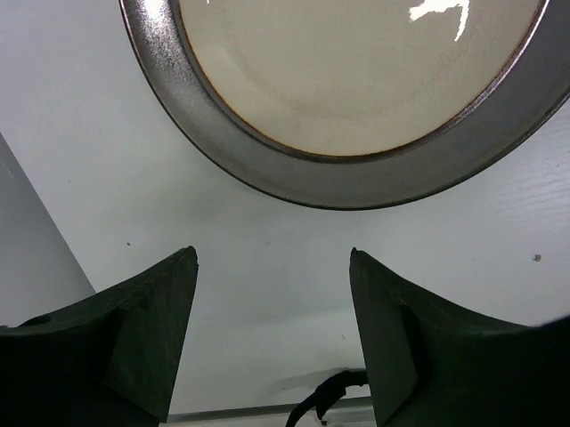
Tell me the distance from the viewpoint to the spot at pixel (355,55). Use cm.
18.6 cm
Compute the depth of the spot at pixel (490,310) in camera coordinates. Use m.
0.218 m
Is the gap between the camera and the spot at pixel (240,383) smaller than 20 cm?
no
